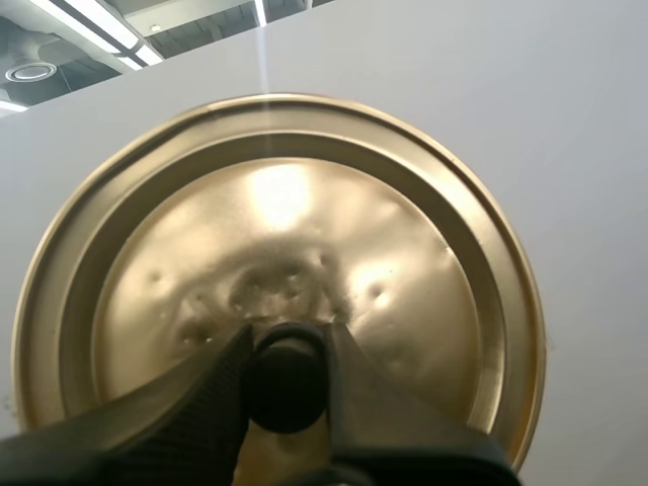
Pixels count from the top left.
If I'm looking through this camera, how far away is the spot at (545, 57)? About 29.9 cm.
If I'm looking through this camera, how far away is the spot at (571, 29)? About 30.3 cm.
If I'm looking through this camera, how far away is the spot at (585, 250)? About 27.8 cm.
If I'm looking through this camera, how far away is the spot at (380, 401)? About 7.2 cm.
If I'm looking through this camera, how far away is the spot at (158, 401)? About 7.5 cm.
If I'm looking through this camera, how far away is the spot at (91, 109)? About 27.8 cm.
